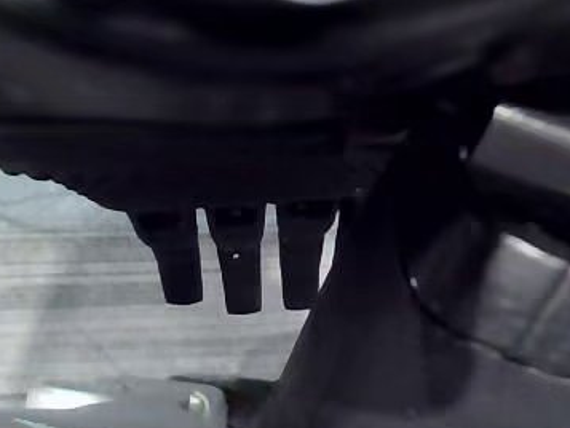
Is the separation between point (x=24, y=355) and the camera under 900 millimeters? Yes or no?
yes
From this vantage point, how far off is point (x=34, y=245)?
626 millimeters
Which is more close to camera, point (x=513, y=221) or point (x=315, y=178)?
point (x=513, y=221)
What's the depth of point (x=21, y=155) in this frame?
78 millimeters
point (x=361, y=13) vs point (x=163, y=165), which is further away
point (x=163, y=165)
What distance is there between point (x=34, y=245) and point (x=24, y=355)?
141 millimeters
